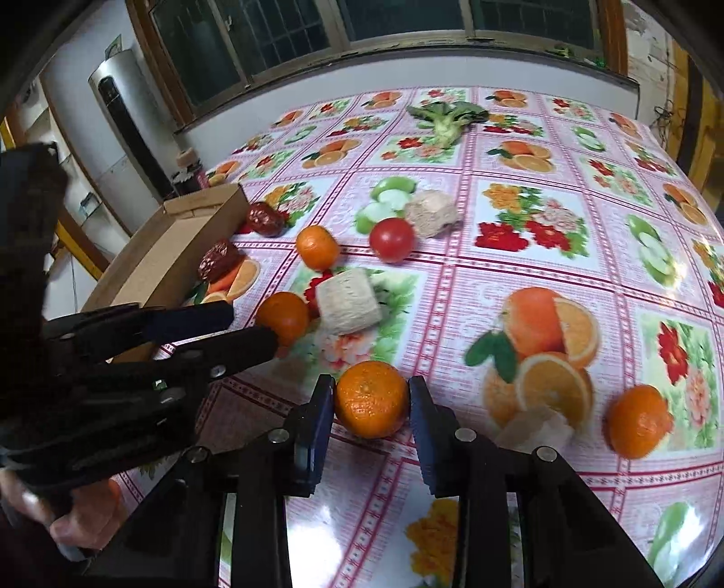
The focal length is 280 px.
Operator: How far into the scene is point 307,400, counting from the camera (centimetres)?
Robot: Around 14.5 centimetres.
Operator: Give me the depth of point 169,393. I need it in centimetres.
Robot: It's about 6.6 centimetres away.
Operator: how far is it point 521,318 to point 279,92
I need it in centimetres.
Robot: It's about 162.7 centimetres.
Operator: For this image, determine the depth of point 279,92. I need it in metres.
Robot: 1.097 metres or so.
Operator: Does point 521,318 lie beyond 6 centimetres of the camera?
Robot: Yes
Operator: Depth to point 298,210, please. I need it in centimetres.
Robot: That's 26.0 centimetres.
